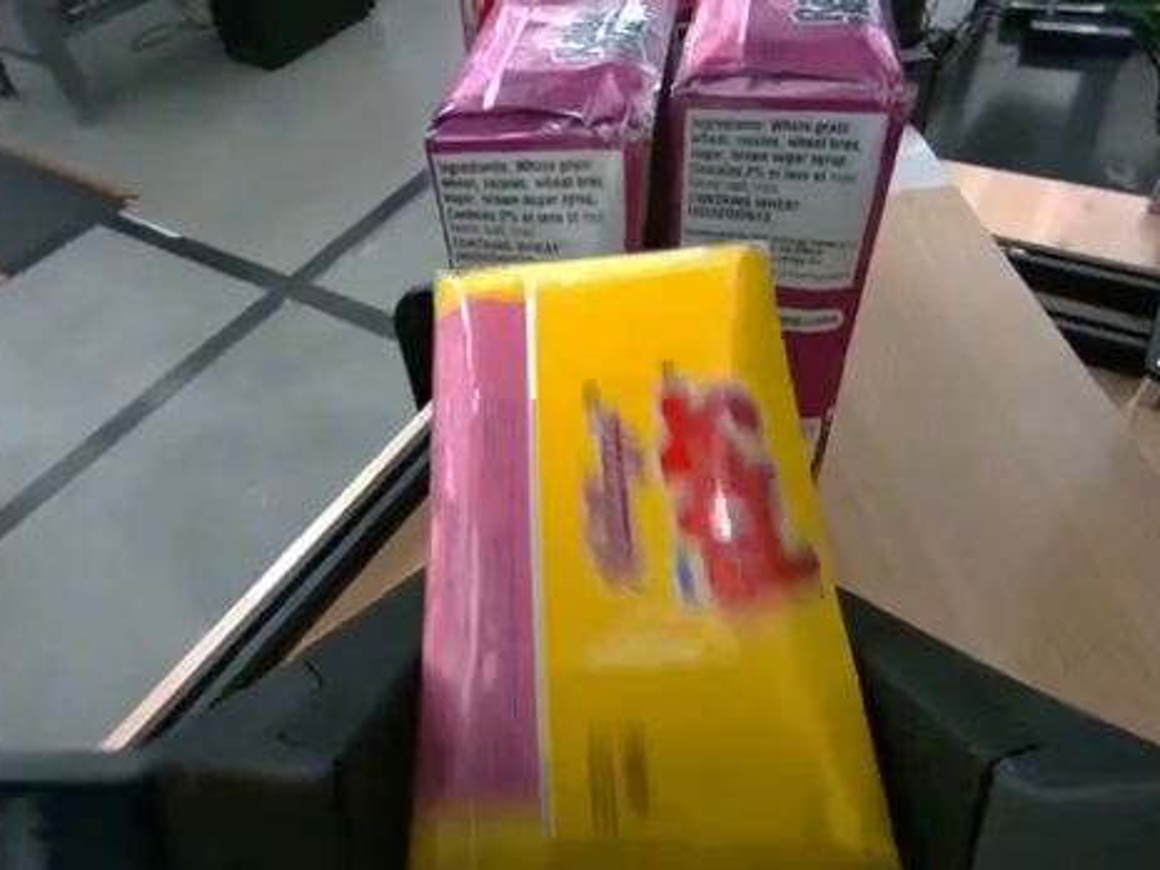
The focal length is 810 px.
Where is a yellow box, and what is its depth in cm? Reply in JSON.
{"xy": [644, 539], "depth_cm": 8.0}
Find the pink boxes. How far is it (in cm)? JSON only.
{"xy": [687, 148], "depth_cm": 15.0}
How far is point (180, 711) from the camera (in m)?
0.359
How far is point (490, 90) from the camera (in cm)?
14.6
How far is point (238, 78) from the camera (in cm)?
292.4
